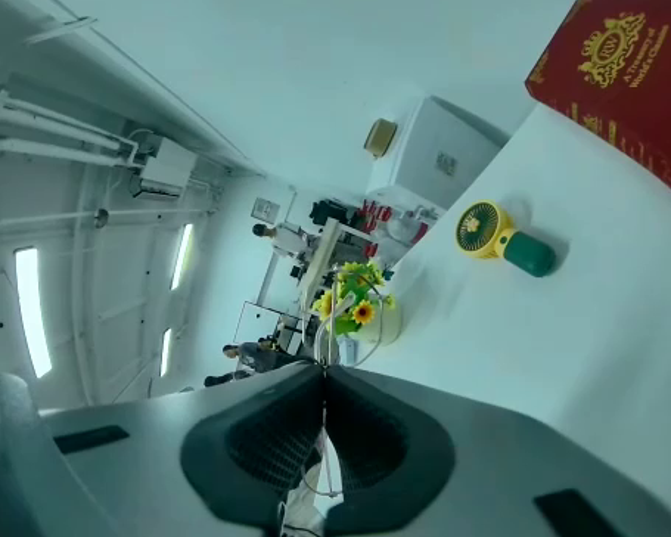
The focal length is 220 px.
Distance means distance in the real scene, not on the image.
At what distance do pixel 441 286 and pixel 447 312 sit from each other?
0.051 m

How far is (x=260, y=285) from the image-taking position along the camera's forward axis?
491.2 centimetres

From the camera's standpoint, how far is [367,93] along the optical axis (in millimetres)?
622

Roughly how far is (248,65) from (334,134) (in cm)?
59.5

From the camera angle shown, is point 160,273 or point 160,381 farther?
point 160,381

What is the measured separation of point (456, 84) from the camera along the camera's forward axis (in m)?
0.422

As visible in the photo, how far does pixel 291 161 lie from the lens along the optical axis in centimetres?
226.4

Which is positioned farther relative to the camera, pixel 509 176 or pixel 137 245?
pixel 137 245

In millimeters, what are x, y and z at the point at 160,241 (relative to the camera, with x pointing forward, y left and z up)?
(3402, 3172, 464)

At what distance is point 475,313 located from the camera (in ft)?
0.899

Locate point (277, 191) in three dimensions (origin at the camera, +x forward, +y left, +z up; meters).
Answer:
(4.823, 1.308, 1.760)

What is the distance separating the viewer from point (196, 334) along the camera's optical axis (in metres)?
4.794

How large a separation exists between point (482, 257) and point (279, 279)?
4.921m

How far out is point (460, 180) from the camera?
0.575 meters

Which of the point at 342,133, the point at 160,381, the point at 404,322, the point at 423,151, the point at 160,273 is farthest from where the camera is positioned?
the point at 160,381

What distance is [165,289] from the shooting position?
3947 mm

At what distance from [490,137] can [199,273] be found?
5.549m

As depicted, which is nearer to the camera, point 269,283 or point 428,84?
point 428,84

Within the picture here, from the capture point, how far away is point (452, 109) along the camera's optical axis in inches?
20.79

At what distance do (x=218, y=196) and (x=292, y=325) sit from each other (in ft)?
11.223

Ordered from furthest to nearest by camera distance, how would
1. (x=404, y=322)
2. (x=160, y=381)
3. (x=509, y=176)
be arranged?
(x=160, y=381) > (x=404, y=322) > (x=509, y=176)

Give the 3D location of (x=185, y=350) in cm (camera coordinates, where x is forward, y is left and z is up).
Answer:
(477.7, 370.5, -207.3)

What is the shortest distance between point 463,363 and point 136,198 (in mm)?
3537
